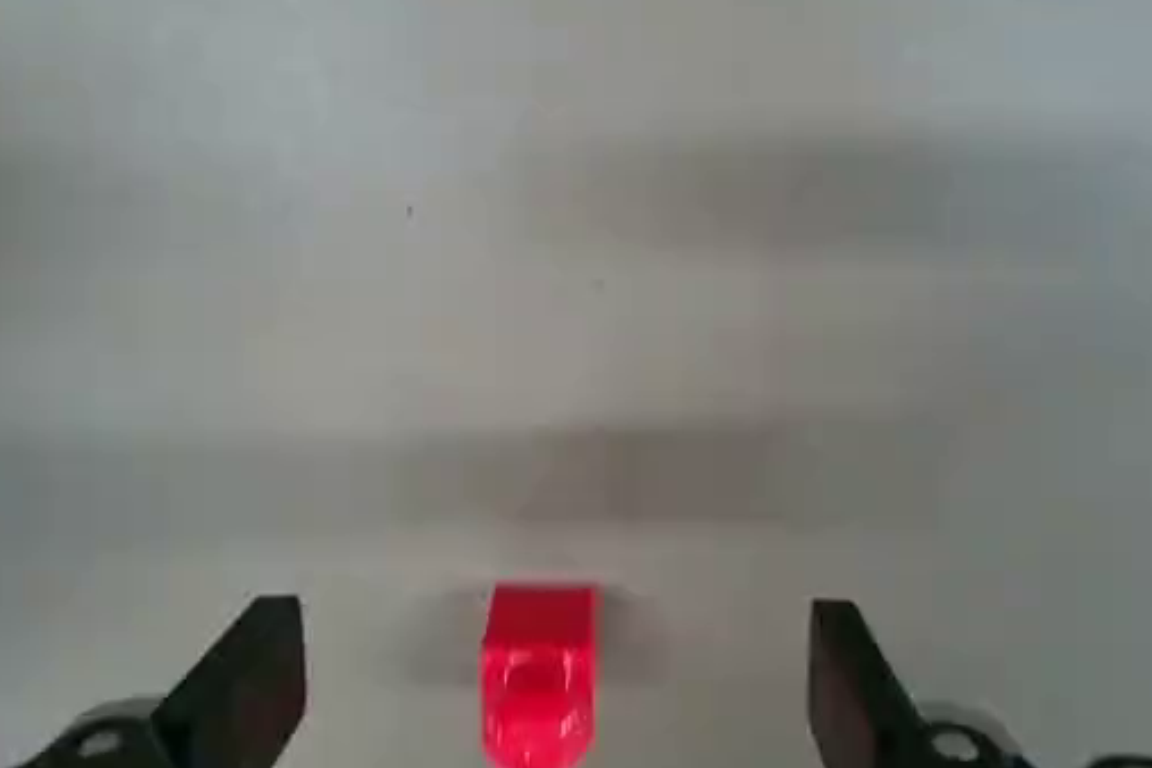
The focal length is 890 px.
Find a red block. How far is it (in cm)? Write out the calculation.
Pixel: (537, 666)
Edge pixels: (480, 683), (594, 683)
Apparent span = 594 - 480 = 114 px
Real span ~ 3.1 cm
Distance = focal length * real span / apparent span = 890 * 3.1 / 114 = 24.2 cm
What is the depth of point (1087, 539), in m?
0.272
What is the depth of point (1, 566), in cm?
26.7
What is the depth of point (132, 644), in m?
0.273
